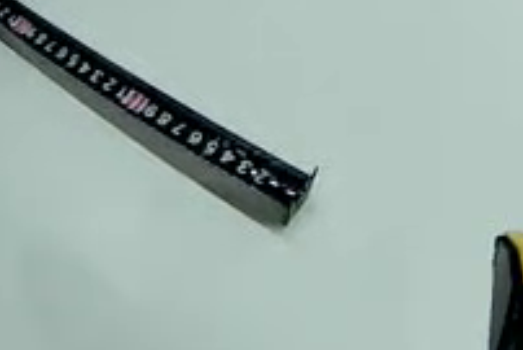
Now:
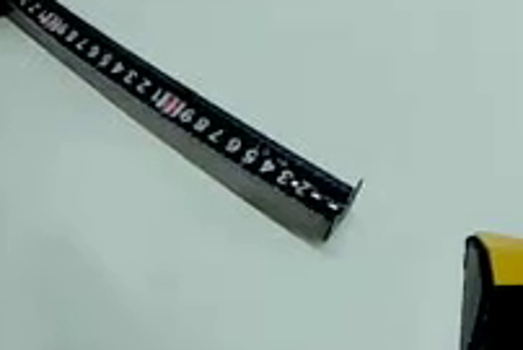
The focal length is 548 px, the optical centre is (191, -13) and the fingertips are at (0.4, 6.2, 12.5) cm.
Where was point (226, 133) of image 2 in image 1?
[188, 126]
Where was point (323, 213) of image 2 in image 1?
[281, 200]
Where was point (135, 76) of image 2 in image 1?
[101, 75]
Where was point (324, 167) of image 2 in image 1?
[280, 155]
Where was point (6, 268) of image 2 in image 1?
out of view
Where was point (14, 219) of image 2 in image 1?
out of view
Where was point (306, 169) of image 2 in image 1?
[264, 158]
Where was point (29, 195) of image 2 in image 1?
[3, 192]
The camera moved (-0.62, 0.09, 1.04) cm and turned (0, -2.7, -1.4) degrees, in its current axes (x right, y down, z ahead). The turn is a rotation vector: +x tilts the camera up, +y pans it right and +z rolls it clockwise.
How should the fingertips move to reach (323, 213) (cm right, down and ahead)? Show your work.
Same point in image 1: (281, 200)
Lens distortion: too large to triangulate
Depth ≈ 21.7 cm
Right of the camera ≈ 5.7 cm
Down from the camera ≈ 9.7 cm
Offset = (right, down, depth) − fingertips = (5.7, 9.7, 21.7) − (0.4, 6.2, 12.5) = (5.3, 3.5, 9.2) cm
Is that point where the fingertips would close? no
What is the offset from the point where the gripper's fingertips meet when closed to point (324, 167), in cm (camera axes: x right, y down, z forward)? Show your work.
Same point in image 1: (280, 155)
Lens distortion: too large to triangulate
Depth ≈ 25.3 cm
Right of the camera ≈ 6.6 cm
Down from the camera ≈ 8.8 cm
Offset = (right, down, depth) − fingertips = (6.6, 8.8, 25.3) − (0.4, 6.2, 12.5) = (6.2, 2.6, 12.8) cm
Is that point where the fingertips would close? no
